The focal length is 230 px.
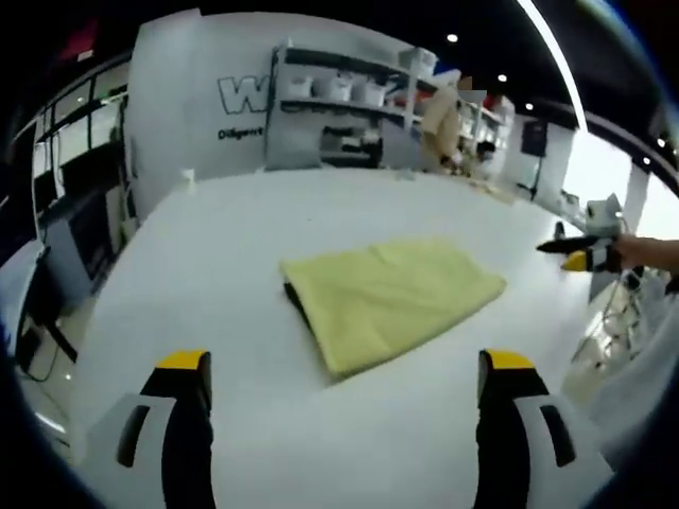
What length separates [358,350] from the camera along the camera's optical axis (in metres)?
0.248

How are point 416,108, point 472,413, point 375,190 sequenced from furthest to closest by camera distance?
1. point 416,108
2. point 375,190
3. point 472,413

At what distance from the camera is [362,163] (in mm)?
2336

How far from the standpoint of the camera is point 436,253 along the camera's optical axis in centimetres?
45.7

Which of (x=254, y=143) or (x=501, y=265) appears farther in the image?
(x=254, y=143)

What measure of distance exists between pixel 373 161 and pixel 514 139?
367.6 centimetres

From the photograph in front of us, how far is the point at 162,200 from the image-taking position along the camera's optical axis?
0.641 metres

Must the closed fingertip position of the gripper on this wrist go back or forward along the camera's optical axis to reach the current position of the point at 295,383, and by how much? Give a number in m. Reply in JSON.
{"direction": "forward", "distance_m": 0.082}

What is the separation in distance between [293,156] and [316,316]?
1.923m

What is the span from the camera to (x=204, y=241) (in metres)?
0.424

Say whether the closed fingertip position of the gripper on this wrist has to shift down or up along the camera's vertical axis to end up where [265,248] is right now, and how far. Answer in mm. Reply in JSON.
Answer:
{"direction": "up", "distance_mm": 63}

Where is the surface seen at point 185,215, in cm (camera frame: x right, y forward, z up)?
(-46.5, 53.1, 11.5)

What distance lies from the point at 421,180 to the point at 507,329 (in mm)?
1026

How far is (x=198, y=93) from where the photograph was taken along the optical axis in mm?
1592

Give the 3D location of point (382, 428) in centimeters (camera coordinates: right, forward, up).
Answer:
(3.6, 16.8, -16.8)

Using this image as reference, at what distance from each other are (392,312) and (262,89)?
277.3 centimetres

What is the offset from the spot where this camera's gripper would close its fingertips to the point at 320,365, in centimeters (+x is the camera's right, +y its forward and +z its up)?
(-2.4, 10.5, -7.2)

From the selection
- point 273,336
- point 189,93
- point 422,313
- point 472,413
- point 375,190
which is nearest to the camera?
point 472,413

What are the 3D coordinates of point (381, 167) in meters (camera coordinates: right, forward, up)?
(0.404, 2.340, 0.975)

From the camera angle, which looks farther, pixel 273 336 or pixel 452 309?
pixel 452 309

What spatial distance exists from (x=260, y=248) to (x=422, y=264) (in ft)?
1.037

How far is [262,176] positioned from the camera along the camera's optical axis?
92.6 cm

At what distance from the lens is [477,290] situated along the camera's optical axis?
363 millimetres

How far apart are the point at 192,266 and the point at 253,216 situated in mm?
234

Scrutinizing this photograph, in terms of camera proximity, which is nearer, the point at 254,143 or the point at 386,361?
the point at 386,361

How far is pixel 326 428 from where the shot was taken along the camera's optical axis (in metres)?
0.166

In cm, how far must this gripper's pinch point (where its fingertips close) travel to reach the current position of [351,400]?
12.1
